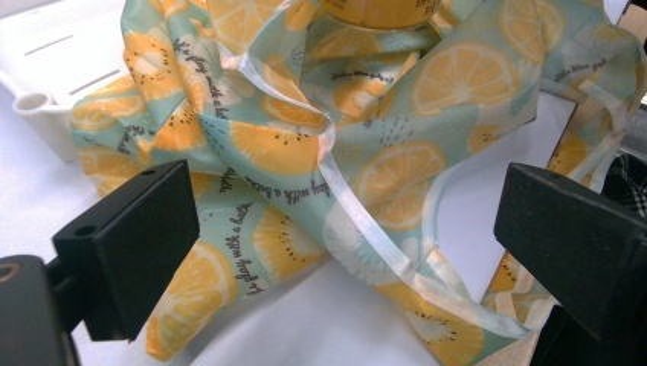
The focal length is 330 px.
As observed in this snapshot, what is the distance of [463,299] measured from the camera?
0.396 ft

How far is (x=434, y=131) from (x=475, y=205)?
0.221ft

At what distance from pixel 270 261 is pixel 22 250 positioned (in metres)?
0.121

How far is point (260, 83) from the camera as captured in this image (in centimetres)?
13.7

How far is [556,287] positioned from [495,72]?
0.383 ft

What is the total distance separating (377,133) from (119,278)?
0.110m

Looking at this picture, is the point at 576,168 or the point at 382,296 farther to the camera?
the point at 576,168

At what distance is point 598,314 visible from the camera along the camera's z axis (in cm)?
6.5

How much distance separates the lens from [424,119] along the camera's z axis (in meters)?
0.145

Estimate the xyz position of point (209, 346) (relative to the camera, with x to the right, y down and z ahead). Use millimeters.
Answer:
(-47, 67, 135)

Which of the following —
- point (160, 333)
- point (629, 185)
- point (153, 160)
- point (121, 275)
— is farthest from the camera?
point (629, 185)

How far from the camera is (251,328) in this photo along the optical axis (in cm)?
14.0

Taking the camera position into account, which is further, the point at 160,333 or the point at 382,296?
the point at 382,296

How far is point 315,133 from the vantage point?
139 mm

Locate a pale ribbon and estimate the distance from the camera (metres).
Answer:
(359, 221), 0.127 metres

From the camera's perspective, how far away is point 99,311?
0.062 meters

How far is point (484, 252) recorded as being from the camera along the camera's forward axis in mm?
172

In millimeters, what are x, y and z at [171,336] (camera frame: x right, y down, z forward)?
(-54, 55, 118)

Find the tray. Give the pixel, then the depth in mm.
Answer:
(46, 115), 155 mm
